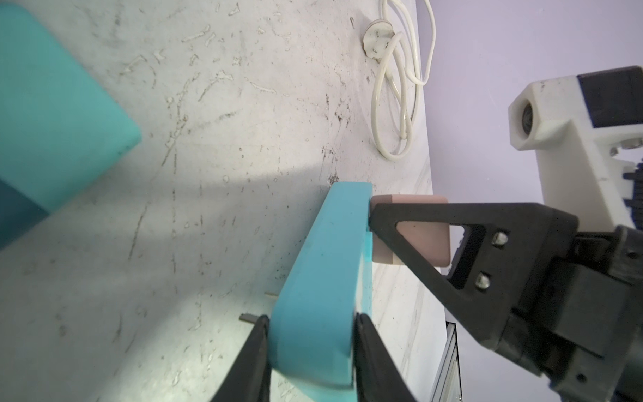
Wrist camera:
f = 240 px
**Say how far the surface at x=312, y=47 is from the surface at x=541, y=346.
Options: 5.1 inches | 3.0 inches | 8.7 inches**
8.7 inches

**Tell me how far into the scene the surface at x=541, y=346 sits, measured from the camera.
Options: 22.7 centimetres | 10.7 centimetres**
10.7 centimetres

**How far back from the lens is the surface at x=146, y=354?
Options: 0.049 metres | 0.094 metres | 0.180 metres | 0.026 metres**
0.094 metres

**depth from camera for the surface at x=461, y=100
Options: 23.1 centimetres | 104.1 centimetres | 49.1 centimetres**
49.1 centimetres

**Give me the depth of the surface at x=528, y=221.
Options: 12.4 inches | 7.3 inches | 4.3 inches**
4.3 inches

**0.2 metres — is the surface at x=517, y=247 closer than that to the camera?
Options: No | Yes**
Yes

